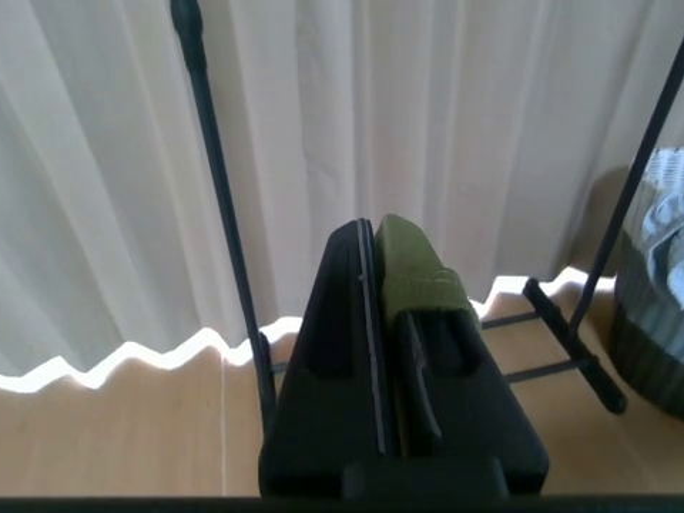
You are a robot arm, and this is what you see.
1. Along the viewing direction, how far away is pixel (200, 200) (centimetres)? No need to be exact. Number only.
92
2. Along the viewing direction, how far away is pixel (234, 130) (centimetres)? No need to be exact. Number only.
88
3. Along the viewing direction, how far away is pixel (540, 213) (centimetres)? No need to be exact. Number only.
114
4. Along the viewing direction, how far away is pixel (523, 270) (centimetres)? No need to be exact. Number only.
127
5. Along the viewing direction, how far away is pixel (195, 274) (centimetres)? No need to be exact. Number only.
109
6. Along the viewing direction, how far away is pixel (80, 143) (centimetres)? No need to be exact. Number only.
78
